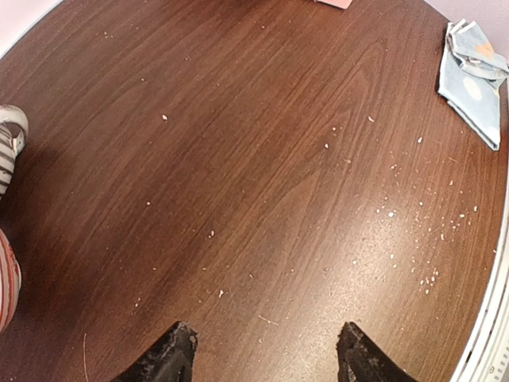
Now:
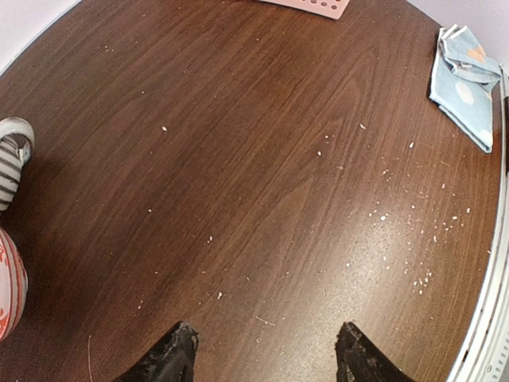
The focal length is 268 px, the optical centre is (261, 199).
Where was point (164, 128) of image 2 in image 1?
[164, 117]
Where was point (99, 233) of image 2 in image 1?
[94, 227]
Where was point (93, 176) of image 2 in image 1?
[89, 166]
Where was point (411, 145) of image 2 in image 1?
[420, 140]
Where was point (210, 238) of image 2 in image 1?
[211, 233]
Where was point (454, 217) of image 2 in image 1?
[461, 215]
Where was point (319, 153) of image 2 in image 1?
[326, 145]
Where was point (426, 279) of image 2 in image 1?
[433, 278]
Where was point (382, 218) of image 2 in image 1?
[390, 214]
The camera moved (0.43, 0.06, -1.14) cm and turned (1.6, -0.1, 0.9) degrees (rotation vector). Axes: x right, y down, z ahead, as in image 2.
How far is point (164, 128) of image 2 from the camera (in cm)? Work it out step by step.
Same point in image 1: (164, 117)
Lens distortion: too large to triangulate
Estimated depth ~ 23.8 cm
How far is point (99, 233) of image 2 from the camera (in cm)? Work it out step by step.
Same point in image 1: (94, 227)
Lens distortion: too large to triangulate
Estimated depth ~ 20.4 cm
